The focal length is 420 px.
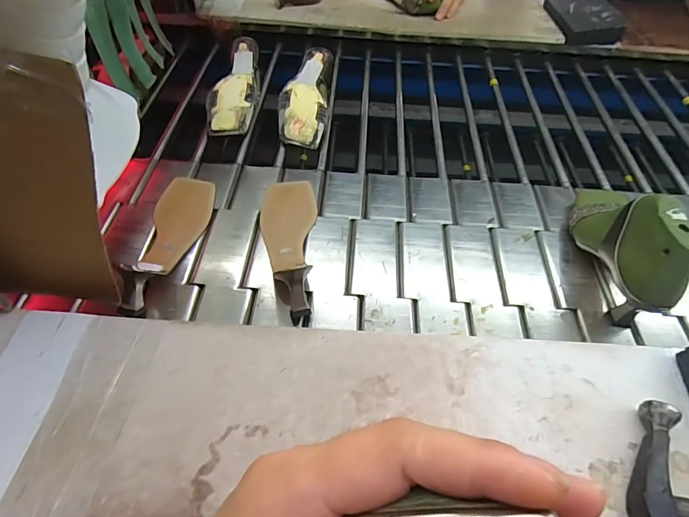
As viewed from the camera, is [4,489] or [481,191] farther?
[481,191]

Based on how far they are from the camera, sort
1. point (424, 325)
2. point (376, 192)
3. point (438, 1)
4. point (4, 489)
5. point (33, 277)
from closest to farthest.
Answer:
point (4, 489) → point (33, 277) → point (424, 325) → point (376, 192) → point (438, 1)

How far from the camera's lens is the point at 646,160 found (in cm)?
70.5

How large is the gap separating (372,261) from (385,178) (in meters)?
0.161

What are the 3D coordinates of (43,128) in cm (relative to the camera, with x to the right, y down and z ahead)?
(-22.7, -9.8, 31.3)

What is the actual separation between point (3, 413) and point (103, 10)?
1.632 ft

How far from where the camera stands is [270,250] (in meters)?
0.527

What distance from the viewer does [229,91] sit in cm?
67.2

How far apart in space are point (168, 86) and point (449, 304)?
2.128ft

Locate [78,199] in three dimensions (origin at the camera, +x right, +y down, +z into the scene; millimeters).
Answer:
(-222, -49, 347)

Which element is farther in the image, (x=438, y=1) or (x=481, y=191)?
(x=438, y=1)

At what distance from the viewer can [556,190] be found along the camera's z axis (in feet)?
2.073

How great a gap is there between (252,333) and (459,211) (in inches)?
13.53

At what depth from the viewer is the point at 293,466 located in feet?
0.414

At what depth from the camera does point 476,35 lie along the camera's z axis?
87.5cm

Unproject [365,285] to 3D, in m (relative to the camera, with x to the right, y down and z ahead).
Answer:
(0.026, 0.033, 0.508)

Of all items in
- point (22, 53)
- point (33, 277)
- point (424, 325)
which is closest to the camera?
point (22, 53)

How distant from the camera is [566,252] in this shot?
56.5cm

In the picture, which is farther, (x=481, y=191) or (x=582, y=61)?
(x=582, y=61)

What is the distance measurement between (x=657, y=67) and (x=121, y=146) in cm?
106.9

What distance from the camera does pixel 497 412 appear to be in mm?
365

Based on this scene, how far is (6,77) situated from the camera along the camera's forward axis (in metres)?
0.293

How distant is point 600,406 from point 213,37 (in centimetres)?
92.6
